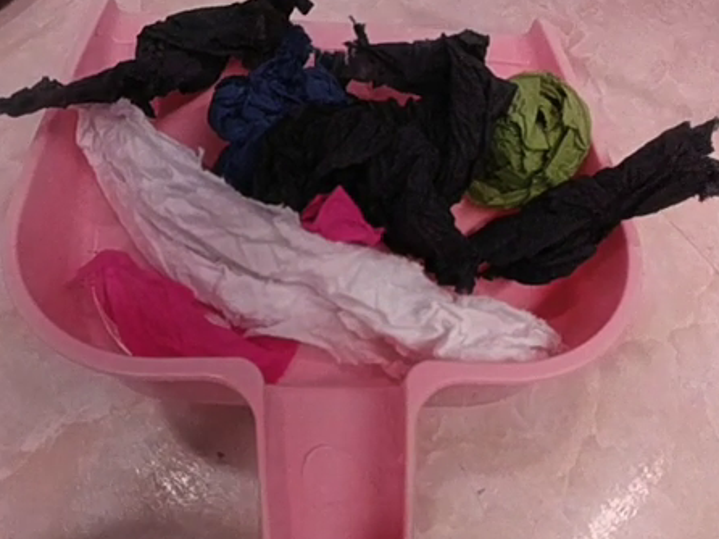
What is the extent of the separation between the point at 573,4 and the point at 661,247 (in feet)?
0.502

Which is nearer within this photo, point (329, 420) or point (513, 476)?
point (329, 420)

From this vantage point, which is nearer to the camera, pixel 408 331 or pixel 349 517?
pixel 349 517

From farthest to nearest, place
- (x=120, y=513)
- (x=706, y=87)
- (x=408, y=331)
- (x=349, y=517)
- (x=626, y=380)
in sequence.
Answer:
1. (x=706, y=87)
2. (x=626, y=380)
3. (x=120, y=513)
4. (x=408, y=331)
5. (x=349, y=517)

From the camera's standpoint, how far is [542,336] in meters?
0.114

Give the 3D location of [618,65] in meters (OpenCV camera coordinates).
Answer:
(0.130, -0.102, 0.254)

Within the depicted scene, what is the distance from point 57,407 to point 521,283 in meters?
0.139

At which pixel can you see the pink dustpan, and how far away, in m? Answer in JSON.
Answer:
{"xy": [54, 283], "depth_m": 0.112}

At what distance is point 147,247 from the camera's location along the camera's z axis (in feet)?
0.384

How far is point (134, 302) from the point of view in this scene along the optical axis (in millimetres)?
114

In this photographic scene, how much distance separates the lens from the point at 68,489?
0.145 metres

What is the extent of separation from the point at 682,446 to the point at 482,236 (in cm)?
11.3

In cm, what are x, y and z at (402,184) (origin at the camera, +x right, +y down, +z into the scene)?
(0.9, -1.8, 12.0)

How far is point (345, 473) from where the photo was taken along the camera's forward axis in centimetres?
8.9

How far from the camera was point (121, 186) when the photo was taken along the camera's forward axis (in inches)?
4.58

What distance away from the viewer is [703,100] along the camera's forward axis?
0.827 ft

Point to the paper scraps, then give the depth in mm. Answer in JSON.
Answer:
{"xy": [374, 154], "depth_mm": 120}

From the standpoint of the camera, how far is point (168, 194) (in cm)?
11.2
